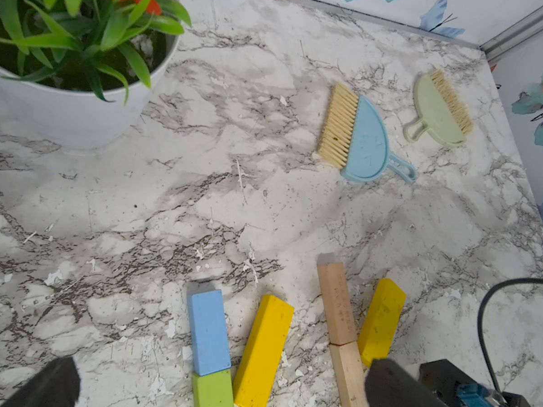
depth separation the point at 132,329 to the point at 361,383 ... 0.094 meters.
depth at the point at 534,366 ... 0.508 meters.
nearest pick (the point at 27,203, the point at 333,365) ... The point at 27,203.
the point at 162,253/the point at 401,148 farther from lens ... The point at 401,148.
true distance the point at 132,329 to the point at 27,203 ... 0.126 meters.
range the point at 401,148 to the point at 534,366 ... 0.348 meters.
